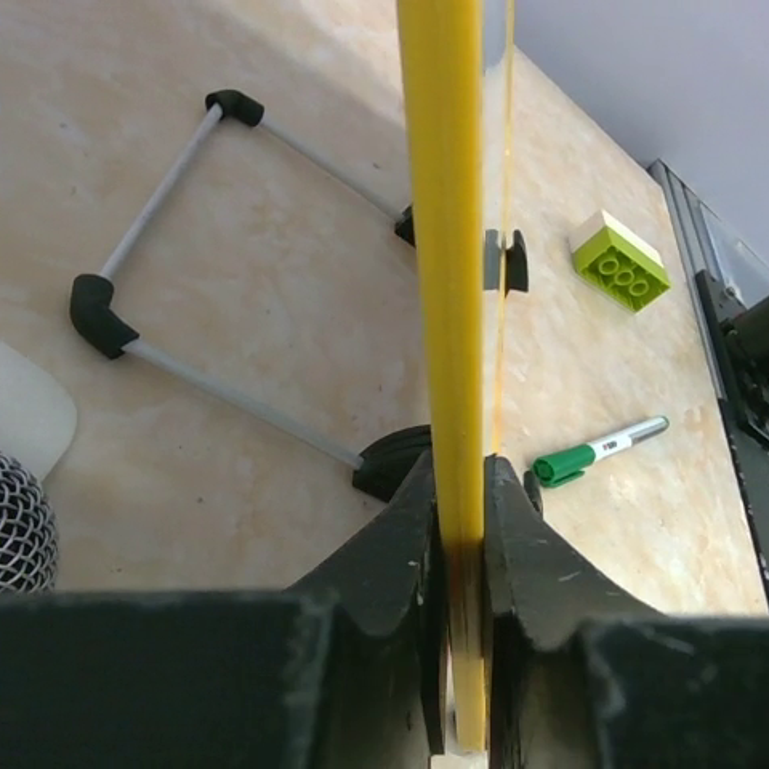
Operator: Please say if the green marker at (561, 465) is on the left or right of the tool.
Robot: right
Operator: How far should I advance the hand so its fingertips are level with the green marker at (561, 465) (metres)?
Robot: 0.090
